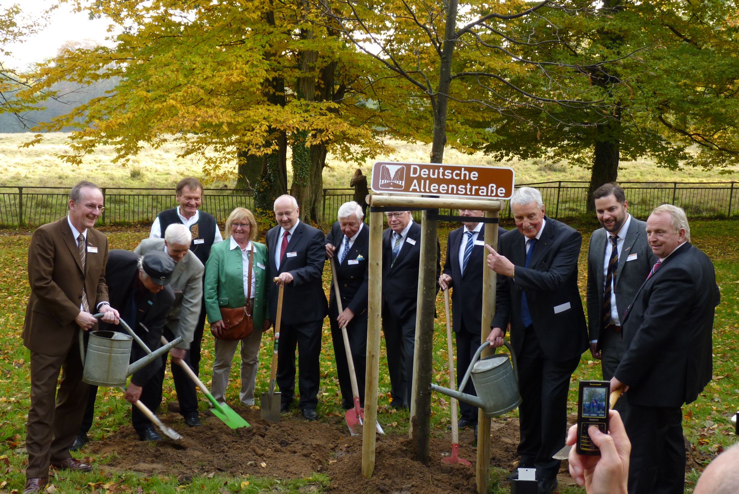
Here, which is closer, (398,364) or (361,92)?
(398,364)

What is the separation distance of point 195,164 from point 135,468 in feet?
95.0

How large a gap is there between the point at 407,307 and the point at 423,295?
5.00 feet

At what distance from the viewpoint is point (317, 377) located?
593 cm

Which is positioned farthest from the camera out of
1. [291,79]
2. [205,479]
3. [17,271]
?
[291,79]

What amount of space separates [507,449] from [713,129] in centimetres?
1450

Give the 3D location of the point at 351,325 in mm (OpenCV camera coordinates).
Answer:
(-172, 757, 5980)

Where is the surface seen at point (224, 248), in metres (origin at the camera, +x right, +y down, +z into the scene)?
(-1.32, 0.01, 5.62)

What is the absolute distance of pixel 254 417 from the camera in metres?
5.59

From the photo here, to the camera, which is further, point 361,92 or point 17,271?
point 361,92

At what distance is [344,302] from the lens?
6027 millimetres

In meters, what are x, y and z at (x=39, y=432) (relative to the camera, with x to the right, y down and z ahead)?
(-2.17, 1.22, 4.09)

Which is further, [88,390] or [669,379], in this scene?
[88,390]

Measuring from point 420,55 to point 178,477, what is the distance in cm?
1073

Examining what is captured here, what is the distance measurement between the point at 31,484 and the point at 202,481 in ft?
3.54

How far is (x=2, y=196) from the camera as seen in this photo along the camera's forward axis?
75.2 ft

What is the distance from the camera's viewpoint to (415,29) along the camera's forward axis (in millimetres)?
12727

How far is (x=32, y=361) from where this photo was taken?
165 inches

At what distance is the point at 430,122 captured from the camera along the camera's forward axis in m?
15.4

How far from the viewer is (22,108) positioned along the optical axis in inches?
521

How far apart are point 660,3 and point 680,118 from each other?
3.55 m

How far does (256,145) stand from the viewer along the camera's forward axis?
14.7 meters

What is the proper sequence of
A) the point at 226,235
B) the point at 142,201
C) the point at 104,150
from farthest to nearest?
1. the point at 104,150
2. the point at 142,201
3. the point at 226,235
